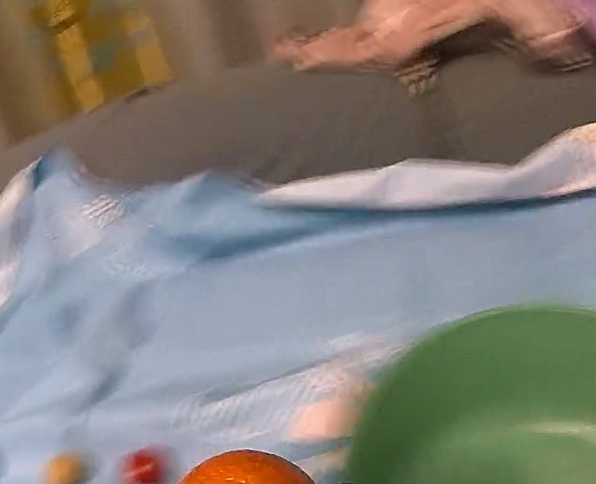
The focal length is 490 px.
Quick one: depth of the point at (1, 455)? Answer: 302 millimeters
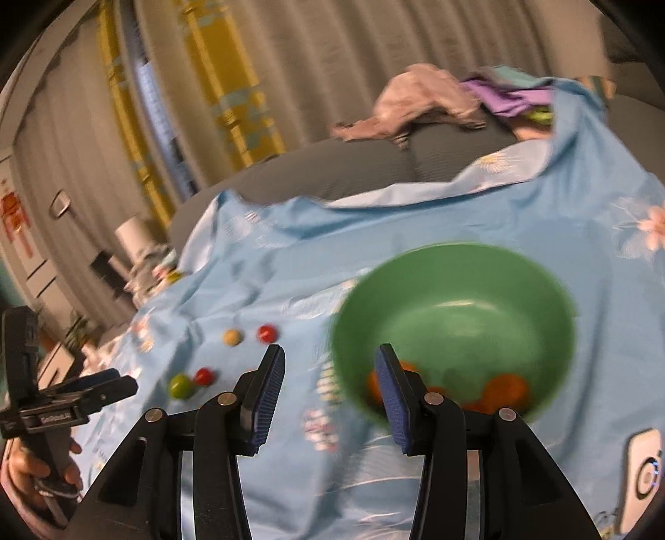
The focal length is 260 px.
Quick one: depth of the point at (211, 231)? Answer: 648 millimeters
